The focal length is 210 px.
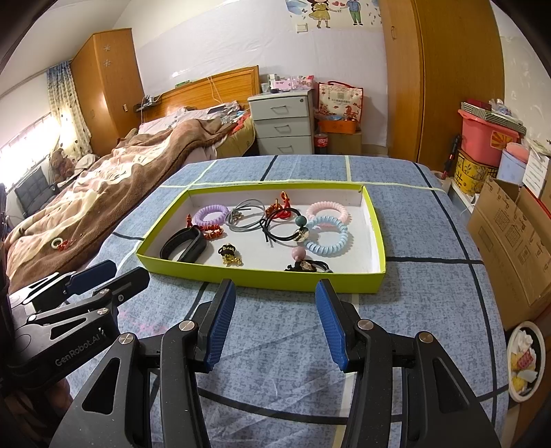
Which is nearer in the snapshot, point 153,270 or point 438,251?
point 438,251

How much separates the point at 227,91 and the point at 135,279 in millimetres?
1866

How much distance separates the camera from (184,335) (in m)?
0.070

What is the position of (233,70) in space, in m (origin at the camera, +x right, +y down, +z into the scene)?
(-0.342, -1.348, 1.382)

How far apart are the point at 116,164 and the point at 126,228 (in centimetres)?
112.1

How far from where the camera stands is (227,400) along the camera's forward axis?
4.85 inches

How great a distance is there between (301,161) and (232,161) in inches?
6.59

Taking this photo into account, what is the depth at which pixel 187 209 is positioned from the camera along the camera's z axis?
12.88 inches

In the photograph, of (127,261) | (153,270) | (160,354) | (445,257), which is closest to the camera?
(160,354)

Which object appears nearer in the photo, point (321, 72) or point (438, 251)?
point (438, 251)

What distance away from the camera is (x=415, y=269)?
0.614 feet

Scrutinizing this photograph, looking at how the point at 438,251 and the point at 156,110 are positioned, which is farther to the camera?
the point at 156,110

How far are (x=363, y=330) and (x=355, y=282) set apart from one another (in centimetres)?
10.4

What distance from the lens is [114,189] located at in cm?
64.4

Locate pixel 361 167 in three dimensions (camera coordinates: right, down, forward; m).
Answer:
(0.166, -0.121, 0.366)

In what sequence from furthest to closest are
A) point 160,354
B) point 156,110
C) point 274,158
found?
point 156,110 → point 274,158 → point 160,354

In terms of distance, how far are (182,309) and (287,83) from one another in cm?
165.5

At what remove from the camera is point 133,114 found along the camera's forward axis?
169.4 cm

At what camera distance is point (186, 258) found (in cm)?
23.1

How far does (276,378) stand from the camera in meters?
0.136

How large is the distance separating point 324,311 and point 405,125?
51.58 inches

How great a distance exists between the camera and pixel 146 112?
1782 mm

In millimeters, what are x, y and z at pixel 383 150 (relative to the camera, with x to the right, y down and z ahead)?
(947, -700, 1560)
